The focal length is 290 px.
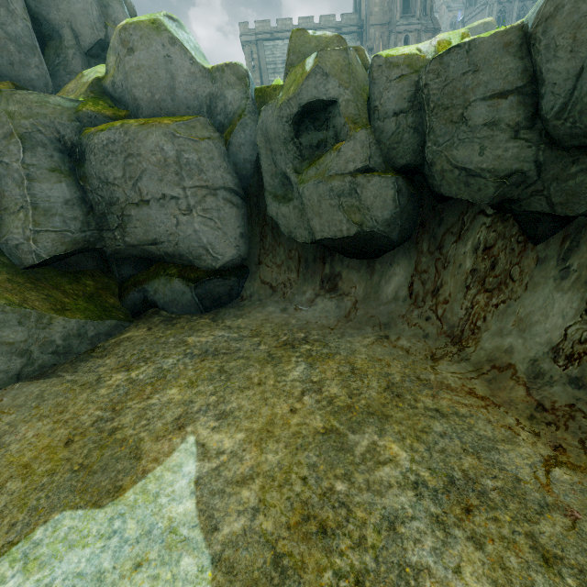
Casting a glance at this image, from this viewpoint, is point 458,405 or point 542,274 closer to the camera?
point 458,405

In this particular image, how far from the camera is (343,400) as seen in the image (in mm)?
5754

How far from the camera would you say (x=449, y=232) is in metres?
7.32

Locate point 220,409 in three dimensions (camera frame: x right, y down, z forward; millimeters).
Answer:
(-1453, 2312, 5848)

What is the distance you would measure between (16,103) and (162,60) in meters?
4.13

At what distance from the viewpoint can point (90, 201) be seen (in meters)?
9.14

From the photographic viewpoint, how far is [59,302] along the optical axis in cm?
846

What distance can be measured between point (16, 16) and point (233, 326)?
43.3ft

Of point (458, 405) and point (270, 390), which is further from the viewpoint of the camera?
point (270, 390)

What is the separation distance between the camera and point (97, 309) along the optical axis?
9211mm

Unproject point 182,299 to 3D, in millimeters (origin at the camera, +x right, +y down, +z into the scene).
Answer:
(-3758, 201, 9898)

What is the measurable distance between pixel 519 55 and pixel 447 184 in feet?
7.12

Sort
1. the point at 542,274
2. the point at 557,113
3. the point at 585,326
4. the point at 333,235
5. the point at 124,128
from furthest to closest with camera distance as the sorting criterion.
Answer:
the point at 124,128 → the point at 333,235 → the point at 542,274 → the point at 585,326 → the point at 557,113

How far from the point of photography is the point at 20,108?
8.02 m

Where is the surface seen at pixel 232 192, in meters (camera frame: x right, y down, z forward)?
(-2.07, -3.44, 9.95)

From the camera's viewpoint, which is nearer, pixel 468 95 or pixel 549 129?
pixel 549 129

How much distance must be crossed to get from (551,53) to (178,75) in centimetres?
937

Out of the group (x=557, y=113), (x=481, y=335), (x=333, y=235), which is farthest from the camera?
(x=333, y=235)

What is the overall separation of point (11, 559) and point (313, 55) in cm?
1056

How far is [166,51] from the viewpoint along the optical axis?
883 cm

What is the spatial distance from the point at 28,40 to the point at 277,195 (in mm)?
10801

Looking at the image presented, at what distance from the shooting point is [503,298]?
245 inches

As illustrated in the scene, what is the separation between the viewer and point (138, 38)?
334 inches
